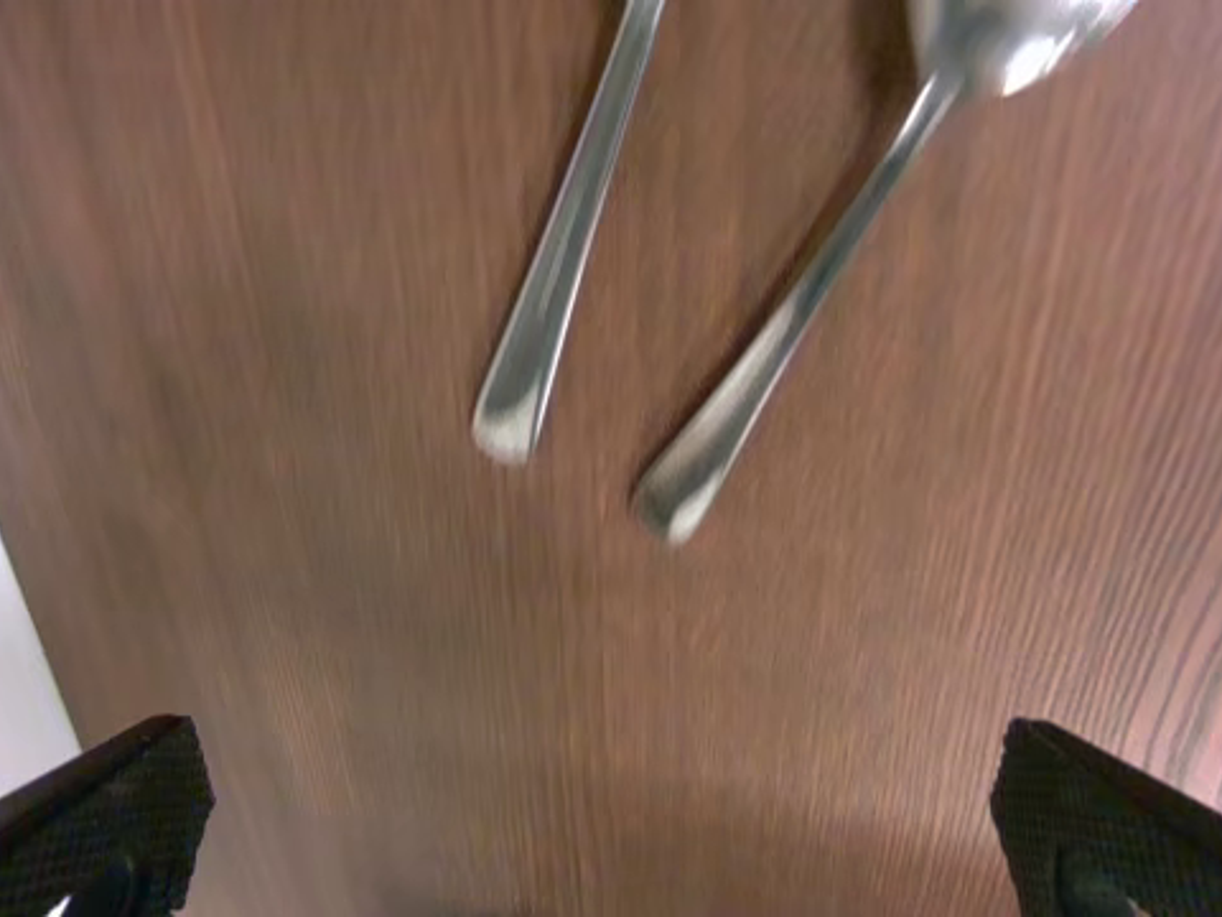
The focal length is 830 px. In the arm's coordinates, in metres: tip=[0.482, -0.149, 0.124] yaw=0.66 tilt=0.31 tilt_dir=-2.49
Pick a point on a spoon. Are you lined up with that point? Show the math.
Spoon: pixel (991, 42)
Where the gripper would land: (754, 391)
Gap right in the image ≈ 0.041 m
Gap up in the image ≈ 0.079 m
Image right, in the arm's axes = (cos(yaw), sin(yaw)) = (cos(0.66), sin(0.66)) = (0.790, 0.613)
Image up, in the arm's axes = (-sin(yaw), cos(yaw)) = (-0.613, 0.790)
Move = gap right × image right + gap up × image up = 0.041 × (0.790, 0.613) + 0.079 × (-0.613, 0.790) = (-0.016, 0.088) m
Goal = tip + move = (0.482, -0.149) + (-0.016, 0.088) = (0.466, -0.061) m
Length of the move = √((-0.016)² + 0.088²) = 0.089 m
Lined up (within 0.02 m)? 0.089 ≥ 0.02, so no
